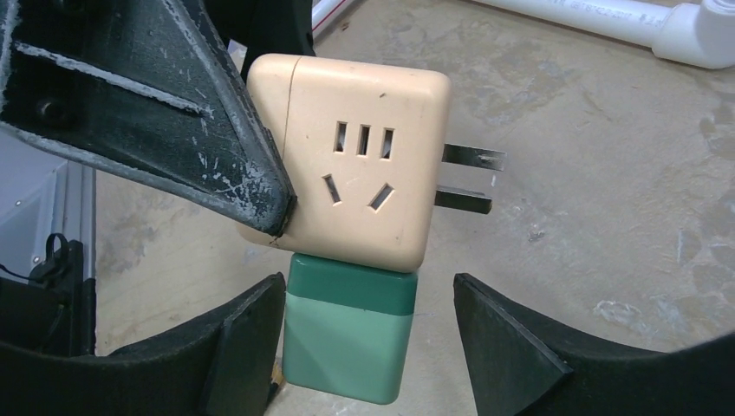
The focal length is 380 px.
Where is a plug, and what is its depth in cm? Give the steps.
Location: (353, 114)
Opposite edges: (359, 264), (382, 65)
Span in the image = √((382 - 359)² + (264 - 65)²) = 200 px
True span ≈ 5.4 cm
Depth = focal length · true span / span in the image = 380 · 5.4 / 200 = 10.3 cm
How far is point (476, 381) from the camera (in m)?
0.114
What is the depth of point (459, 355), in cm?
22.5
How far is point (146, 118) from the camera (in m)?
0.100
